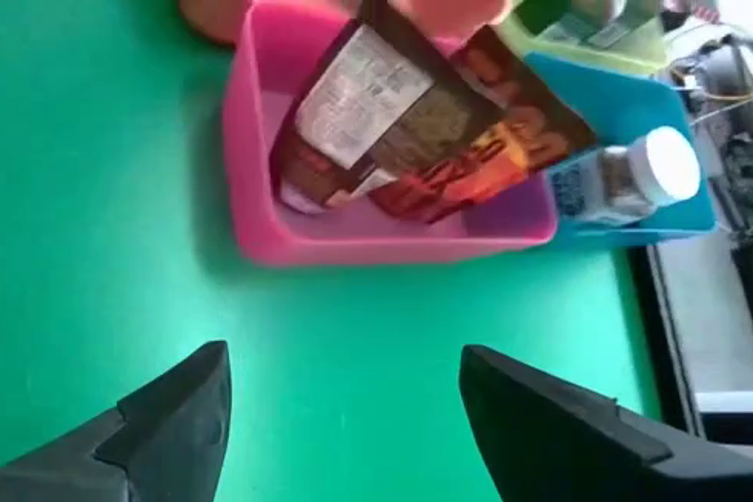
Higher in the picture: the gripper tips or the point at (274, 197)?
the point at (274, 197)
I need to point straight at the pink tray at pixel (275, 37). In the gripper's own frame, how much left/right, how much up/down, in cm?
left 2.9 centimetres and up 8.3 centimetres
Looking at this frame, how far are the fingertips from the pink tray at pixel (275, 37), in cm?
21.1 centimetres
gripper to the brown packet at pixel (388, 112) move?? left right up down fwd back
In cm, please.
right 2.6 centimetres, up 4.7 centimetres and forward 15.0 centimetres
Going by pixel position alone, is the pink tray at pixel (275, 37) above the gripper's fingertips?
yes
